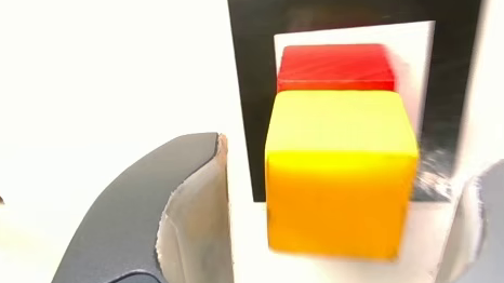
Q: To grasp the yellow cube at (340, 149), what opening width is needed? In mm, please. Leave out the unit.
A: 40
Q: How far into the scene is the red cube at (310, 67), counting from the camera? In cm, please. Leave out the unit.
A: 15.5
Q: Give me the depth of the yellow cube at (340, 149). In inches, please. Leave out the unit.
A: 4.5
